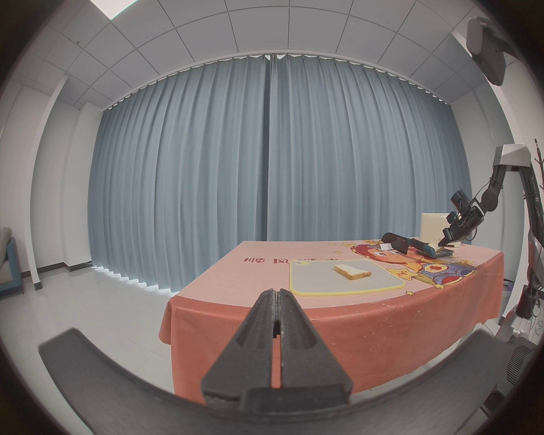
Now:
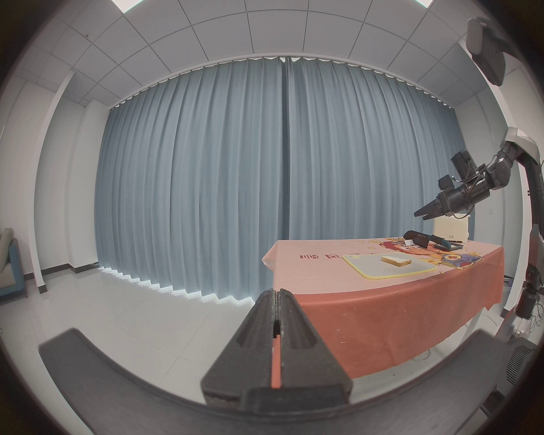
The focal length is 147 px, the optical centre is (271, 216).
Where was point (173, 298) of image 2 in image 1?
[159, 297]
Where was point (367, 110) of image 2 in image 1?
[353, 106]
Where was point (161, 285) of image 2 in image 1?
[148, 284]
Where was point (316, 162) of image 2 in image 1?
[296, 160]
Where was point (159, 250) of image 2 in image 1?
[145, 249]
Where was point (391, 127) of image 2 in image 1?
[380, 122]
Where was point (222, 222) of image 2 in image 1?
[202, 222]
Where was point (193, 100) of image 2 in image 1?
[178, 102]
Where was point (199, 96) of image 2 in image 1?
[184, 97]
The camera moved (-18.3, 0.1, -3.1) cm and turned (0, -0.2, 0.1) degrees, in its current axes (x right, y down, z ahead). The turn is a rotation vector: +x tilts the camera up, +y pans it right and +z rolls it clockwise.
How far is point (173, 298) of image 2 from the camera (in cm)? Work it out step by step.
In image 1: (159, 297)
Lens distortion: too large to triangulate
Depth by eye ≈ 130.7 cm
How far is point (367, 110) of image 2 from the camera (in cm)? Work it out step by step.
In image 1: (353, 106)
Lens distortion: too large to triangulate
Depth by eye ≈ 121.7 cm
